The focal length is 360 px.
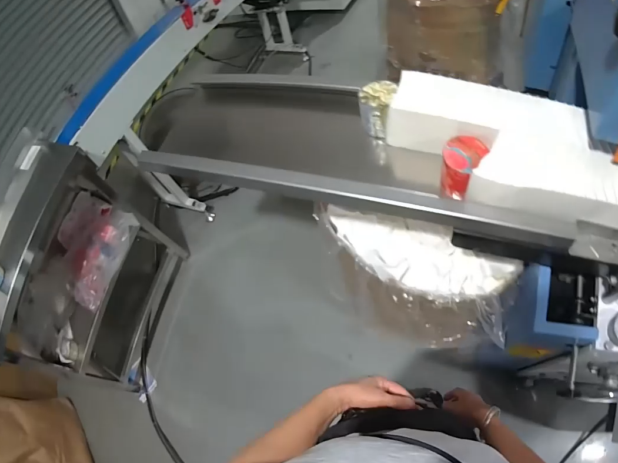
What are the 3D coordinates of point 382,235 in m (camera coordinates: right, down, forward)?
(0.186, 0.011, 0.900)

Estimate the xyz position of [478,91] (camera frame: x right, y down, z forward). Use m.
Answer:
(0.311, -0.273, 0.600)

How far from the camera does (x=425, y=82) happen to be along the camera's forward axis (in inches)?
25.20

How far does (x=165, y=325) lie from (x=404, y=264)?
1.306 meters

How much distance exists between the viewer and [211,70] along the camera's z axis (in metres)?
2.629

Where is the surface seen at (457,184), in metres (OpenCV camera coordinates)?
(0.260, -0.086, 0.602)

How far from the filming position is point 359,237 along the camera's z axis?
0.910m

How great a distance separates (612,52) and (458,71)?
136.9cm

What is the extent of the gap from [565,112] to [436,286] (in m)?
0.479

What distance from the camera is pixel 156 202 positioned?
5.873 ft

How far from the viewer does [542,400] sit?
106.0cm

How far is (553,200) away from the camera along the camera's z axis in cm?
48.5

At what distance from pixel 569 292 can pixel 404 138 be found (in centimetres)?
72.4

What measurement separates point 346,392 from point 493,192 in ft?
1.308

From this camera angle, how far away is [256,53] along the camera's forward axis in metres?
2.409

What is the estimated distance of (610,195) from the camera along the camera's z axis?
0.435m

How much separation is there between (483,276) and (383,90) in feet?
1.598

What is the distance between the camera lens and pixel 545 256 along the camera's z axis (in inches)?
24.01
